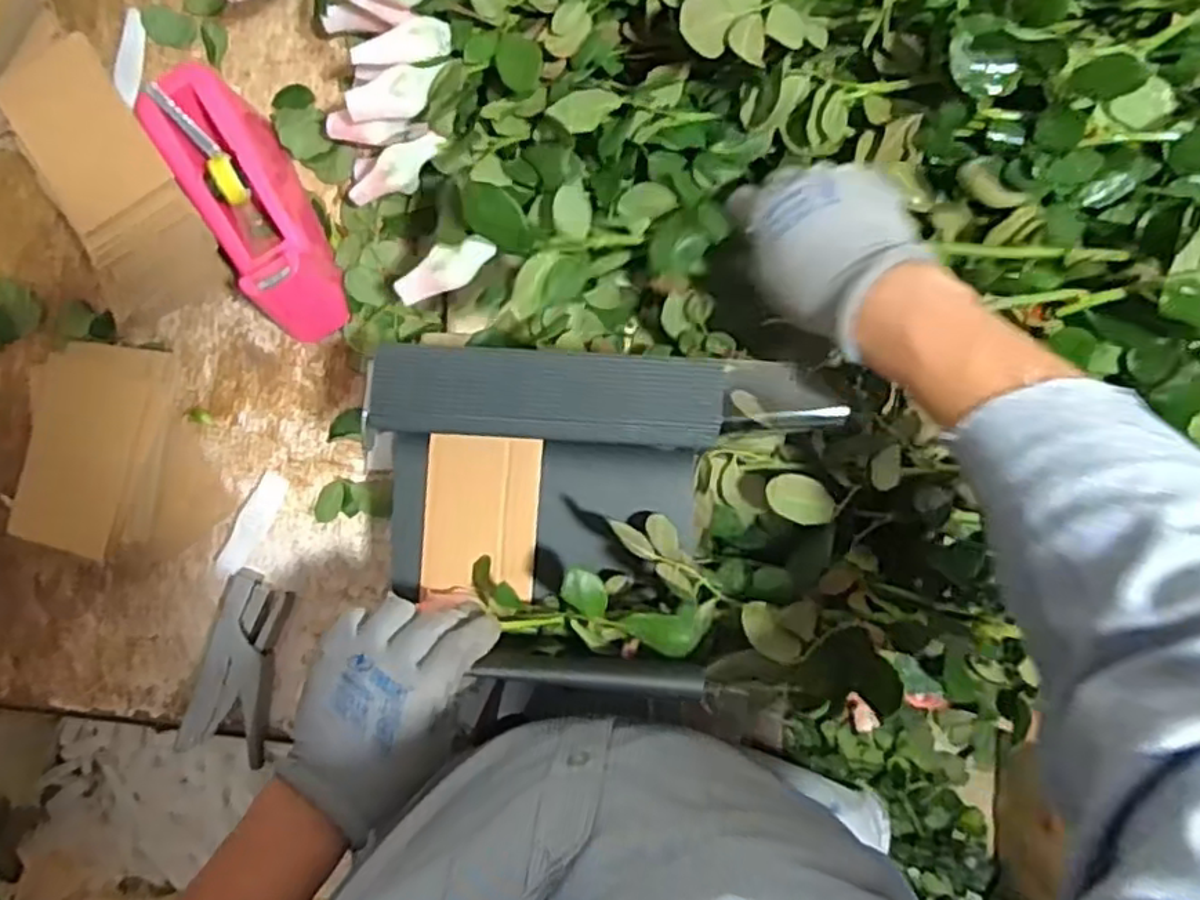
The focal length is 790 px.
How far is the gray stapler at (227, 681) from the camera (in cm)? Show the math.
Edges: (244, 568), (199, 744)
True size across the view ≈ 14.8 cm
Apparent size = √((244 − 199)² + (744 − 568)²) = 182 px
Depth = focal length × true size / apparent size = 790 × 14.8 / 182 = 64.2 cm
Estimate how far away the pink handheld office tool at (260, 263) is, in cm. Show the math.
Edges: (171, 67), (331, 336)
True size across the view ≈ 24.6 cm
Apparent size = √((331 − 171)² + (336 − 67)²) = 313 px
Depth = focal length × true size / apparent size = 790 × 24.6 / 313 = 62.1 cm
